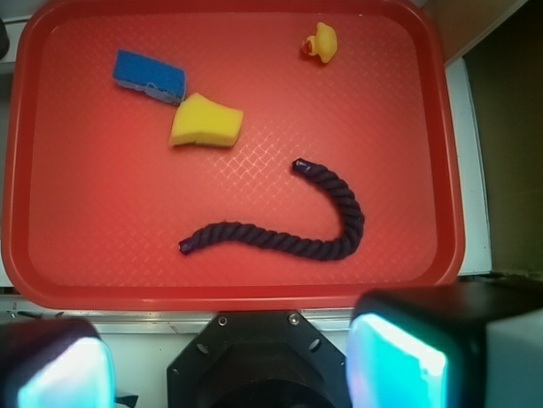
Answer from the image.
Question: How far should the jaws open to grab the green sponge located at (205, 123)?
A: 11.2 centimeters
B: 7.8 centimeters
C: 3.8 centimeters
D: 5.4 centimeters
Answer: C

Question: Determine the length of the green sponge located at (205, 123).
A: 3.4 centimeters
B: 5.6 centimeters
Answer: B

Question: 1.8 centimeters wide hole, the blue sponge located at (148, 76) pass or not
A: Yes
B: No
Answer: B

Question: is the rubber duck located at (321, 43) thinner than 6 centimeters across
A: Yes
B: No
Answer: A

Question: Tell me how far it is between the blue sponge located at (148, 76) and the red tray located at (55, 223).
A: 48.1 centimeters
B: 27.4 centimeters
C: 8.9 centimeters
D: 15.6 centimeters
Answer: D

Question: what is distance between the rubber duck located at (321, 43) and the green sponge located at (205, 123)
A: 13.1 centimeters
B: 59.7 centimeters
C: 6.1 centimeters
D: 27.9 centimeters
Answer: A

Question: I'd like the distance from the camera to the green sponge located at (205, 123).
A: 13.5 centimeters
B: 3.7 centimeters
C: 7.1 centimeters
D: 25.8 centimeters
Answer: D

